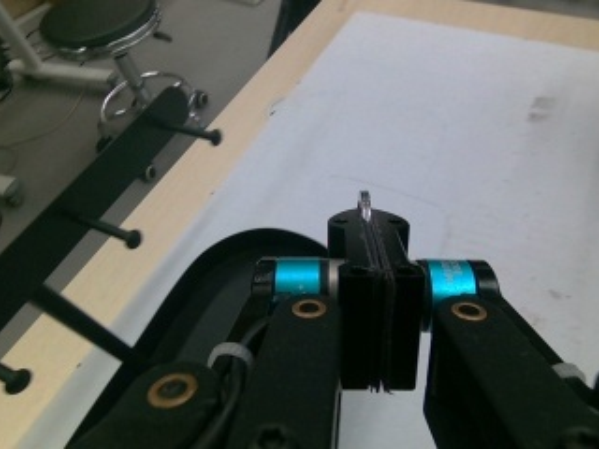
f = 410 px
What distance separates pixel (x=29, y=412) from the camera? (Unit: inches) 13.3 in.
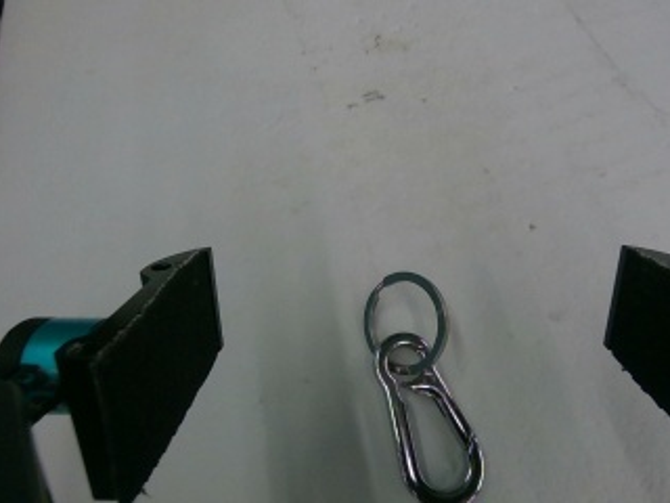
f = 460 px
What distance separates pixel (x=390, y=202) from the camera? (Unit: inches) 6.5 in.
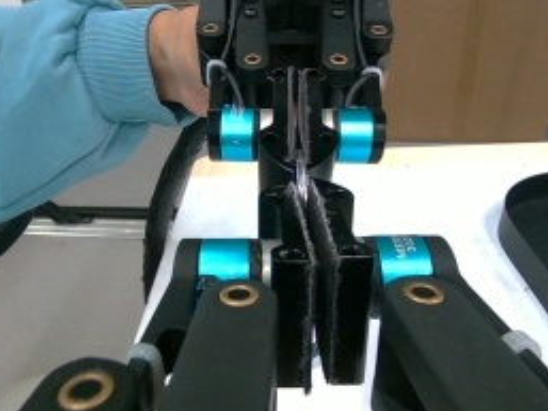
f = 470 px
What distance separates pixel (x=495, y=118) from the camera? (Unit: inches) 74.1 in.
